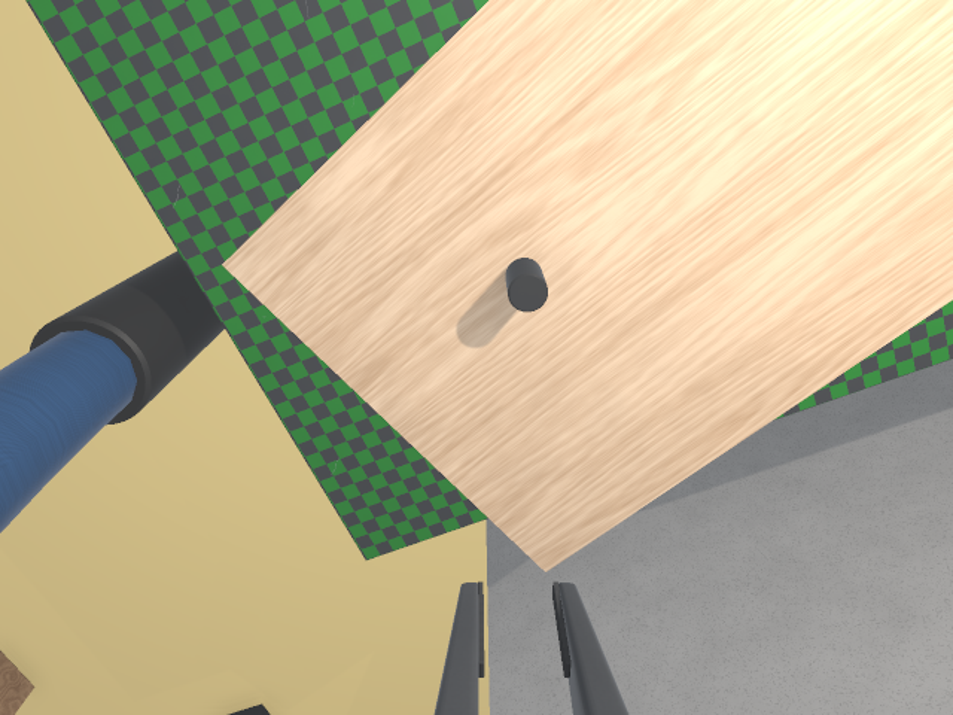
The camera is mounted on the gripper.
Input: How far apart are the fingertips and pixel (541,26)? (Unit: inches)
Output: Approx. 14.6 in
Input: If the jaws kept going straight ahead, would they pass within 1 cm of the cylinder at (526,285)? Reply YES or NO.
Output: NO
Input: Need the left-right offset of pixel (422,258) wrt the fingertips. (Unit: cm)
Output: 4.9 cm left
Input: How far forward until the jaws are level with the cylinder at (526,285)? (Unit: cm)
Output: Approx. 29.8 cm
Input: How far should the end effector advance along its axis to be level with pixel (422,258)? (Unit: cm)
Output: Approx. 34.2 cm
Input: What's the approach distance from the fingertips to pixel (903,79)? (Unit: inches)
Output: Approx. 13.5 in
